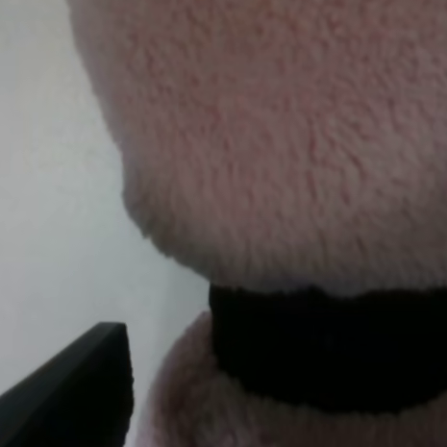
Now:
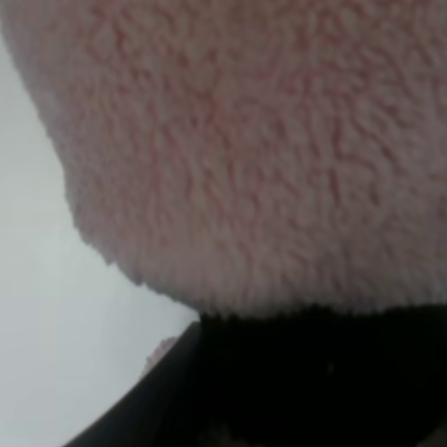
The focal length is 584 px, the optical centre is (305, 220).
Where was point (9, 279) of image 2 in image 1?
out of view
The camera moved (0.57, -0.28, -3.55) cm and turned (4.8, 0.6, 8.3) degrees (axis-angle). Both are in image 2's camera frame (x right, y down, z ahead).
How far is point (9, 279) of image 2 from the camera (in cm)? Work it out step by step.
In image 1: out of view, so can't triangulate
Estimated depth ≈ 19.2 cm
